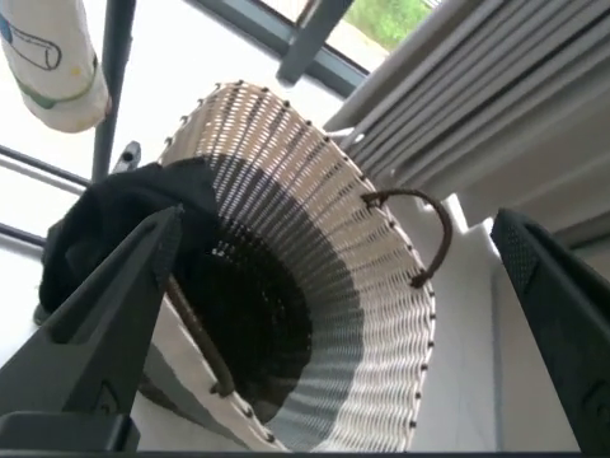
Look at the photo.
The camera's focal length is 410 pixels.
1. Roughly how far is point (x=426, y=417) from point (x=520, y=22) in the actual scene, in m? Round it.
0.91 meters.
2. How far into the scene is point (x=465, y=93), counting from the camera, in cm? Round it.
93 centimeters.
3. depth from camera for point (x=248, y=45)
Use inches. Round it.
45 inches.
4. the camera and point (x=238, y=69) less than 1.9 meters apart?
Yes.
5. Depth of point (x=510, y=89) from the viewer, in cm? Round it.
90 centimeters.
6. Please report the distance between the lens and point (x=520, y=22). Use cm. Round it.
79 centimeters.
